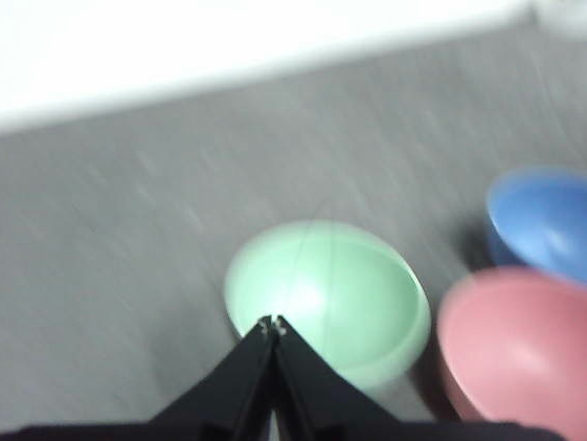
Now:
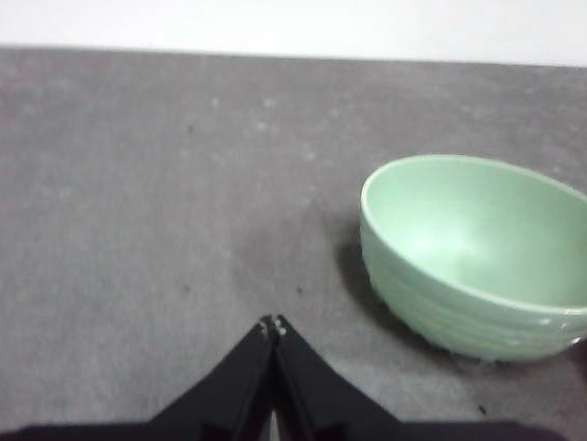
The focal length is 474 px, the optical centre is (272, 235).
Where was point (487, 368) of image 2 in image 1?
hidden
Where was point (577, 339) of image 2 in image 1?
hidden
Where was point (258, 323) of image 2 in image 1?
on the gripper
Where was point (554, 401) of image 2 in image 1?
hidden
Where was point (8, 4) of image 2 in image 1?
out of view
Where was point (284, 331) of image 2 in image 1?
on the gripper
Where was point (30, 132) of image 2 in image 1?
out of view
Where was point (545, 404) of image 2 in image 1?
hidden
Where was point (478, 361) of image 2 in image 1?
hidden
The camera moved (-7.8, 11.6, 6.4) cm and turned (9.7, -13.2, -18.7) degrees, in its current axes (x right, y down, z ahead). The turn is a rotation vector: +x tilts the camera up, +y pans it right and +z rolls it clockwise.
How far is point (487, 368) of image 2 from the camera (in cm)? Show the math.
In image 1: hidden, so can't triangulate
Depth ≈ 27.6 cm
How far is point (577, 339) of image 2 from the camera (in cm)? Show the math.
In image 1: hidden, so can't triangulate
Depth ≈ 22.9 cm
